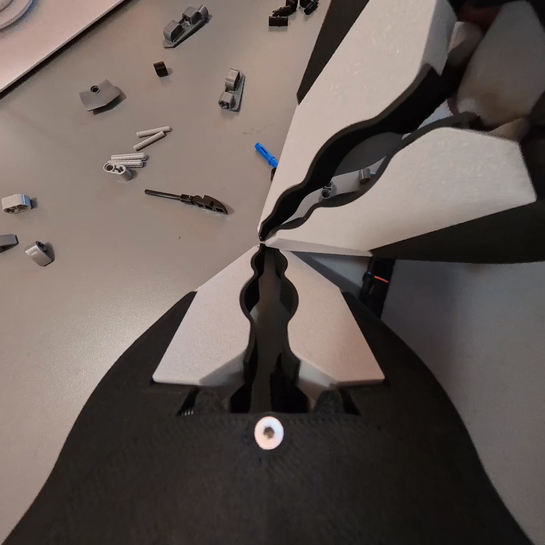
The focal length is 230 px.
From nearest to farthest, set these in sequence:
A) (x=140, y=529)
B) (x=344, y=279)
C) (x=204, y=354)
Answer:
1. (x=140, y=529)
2. (x=204, y=354)
3. (x=344, y=279)

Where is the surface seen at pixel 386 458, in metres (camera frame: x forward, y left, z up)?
(0.046, -0.022, -0.036)

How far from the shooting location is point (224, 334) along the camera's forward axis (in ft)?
0.251

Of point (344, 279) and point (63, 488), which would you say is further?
point (344, 279)

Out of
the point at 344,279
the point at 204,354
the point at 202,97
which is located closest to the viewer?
the point at 204,354

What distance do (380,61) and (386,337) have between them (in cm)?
7.8

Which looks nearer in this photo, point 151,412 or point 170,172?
point 151,412

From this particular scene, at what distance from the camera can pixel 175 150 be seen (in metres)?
0.169

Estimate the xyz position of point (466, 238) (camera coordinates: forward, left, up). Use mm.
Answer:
(61, -50, 9)

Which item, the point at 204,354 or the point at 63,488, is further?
the point at 204,354

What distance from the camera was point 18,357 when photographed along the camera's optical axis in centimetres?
13.8

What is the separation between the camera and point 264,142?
172 millimetres

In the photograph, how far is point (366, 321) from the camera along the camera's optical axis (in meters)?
0.082

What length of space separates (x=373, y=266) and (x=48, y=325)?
203 mm

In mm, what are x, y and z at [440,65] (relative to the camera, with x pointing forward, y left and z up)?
(60, -44, 54)

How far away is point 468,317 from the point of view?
0.147 metres

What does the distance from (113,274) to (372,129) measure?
160 millimetres

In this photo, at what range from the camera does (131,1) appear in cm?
20.0

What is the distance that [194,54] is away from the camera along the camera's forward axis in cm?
18.8

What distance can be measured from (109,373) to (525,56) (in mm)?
130

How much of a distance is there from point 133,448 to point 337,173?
0.119 metres

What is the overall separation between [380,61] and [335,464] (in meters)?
0.095

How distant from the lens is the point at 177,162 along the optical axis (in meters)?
0.167
